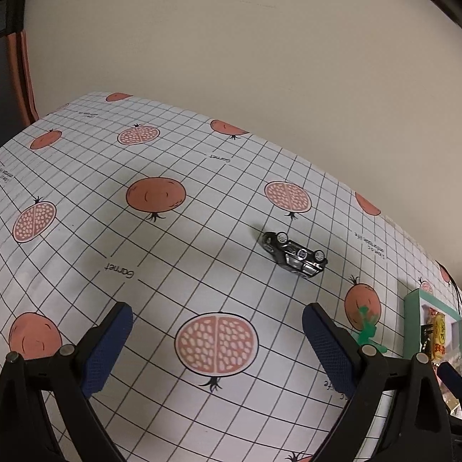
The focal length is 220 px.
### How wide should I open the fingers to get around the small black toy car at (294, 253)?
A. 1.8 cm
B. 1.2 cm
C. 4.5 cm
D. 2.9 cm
D

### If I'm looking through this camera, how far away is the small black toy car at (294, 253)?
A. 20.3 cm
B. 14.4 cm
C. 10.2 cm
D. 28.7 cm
A

